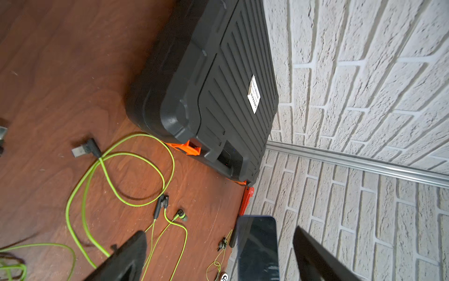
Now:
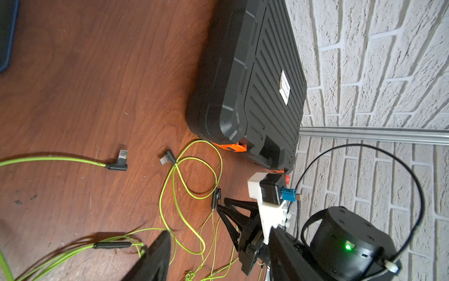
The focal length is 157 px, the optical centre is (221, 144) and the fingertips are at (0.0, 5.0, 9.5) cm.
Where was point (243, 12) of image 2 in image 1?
out of view
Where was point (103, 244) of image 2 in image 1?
out of view
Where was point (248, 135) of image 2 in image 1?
[202, 137]
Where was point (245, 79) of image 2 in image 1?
[202, 68]
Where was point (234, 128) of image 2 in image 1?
[180, 123]
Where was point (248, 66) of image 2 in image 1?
[208, 53]
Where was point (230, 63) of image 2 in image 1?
[186, 44]
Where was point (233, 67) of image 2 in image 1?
[188, 49]
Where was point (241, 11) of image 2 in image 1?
out of view
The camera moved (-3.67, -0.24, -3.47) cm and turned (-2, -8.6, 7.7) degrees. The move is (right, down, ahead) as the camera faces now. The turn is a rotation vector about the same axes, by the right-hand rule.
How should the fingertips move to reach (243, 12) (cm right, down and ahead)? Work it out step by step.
Match in image 1: out of view, so can't triangulate
Estimated depth ≈ 21.1 cm
Right of the camera ≈ 2.9 cm
Down from the camera ≈ -16.6 cm
From the fingertips = (right, down, depth) − fingertips = (2.9, -16.6, 21.1) − (0.0, 5.0, 9.5) = (2.9, -21.6, 11.6) cm
Between the fingers? no
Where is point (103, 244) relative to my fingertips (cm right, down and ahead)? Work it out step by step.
Match in image 1: out of view, so can't triangulate
Estimated depth ≈ 16.0 cm
Right of the camera ≈ -12.1 cm
Down from the camera ≈ 9.6 cm
From the fingertips = (right, down, depth) − fingertips = (-12.1, 9.6, 16.0) − (0.0, 5.0, 9.5) = (-12.1, 4.6, 6.5) cm
Between the fingers? no
